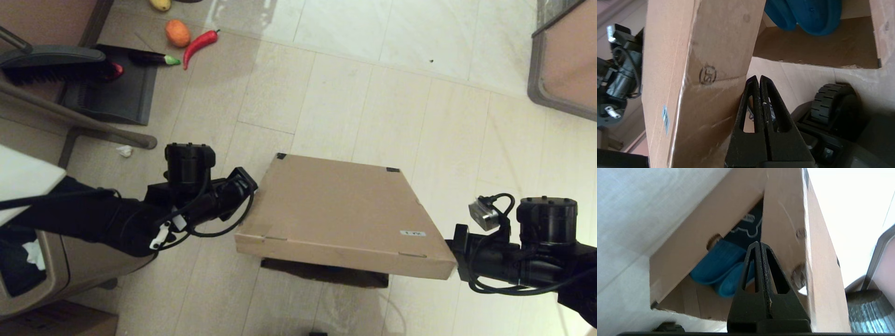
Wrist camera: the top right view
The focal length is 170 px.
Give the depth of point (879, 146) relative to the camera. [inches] I'd estimate 13.9 inches.
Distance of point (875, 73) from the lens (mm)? The camera is 378 millimeters from point (875, 73).
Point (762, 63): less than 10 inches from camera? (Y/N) N.
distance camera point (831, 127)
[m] 0.410 meters or so.
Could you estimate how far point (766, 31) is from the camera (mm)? 495 millimeters or so.
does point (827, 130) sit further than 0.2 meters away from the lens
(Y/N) Y.
